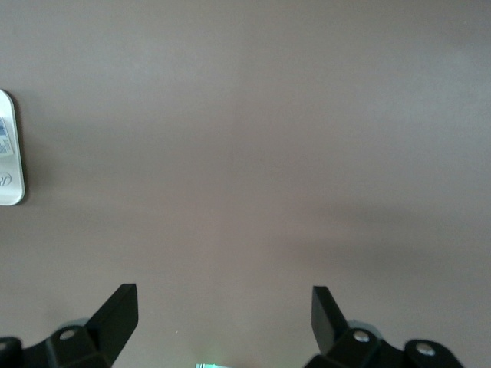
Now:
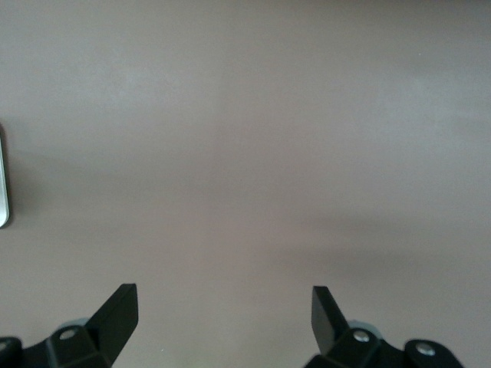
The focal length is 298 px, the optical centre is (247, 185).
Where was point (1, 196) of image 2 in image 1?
[17, 172]
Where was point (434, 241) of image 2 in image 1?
[468, 230]
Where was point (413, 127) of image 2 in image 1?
[451, 105]
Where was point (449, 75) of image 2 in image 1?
out of view
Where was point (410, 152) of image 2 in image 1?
[446, 133]
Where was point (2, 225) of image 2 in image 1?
[18, 201]
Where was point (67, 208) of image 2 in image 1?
[82, 186]
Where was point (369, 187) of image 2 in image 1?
[399, 170]
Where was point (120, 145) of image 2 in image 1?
[136, 121]
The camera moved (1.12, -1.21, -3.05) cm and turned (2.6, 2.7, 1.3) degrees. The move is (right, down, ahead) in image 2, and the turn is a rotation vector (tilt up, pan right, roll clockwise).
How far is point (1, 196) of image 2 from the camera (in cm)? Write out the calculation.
Same point in image 1: (17, 172)
Lens distortion: small
With the camera's turn undone = (17, 172) rotated by (-2.6, -2.7, -1.3) degrees = (-6, 191)
Shift in x = -6 - 1 = -7 px, too small to triangulate
Depth by eye ≈ 56.6 cm
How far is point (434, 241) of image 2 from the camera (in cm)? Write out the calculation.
Same point in image 1: (468, 230)
Lens distortion: small
With the camera's turn undone = (468, 230) rotated by (-2.6, -2.7, -1.3) degrees = (450, 237)
Shift in x = 450 - 434 = 16 px
Pixels from centre = 450 - 247 = 203 px
Depth = (focal length * move right - pixels from centre * move ahead) / shift = (298 * 1.12 - 203 * (-3.05)) / 16 = (333.76 - (-619.15)) / 16 = 952.91 / 16 = 59.6 cm
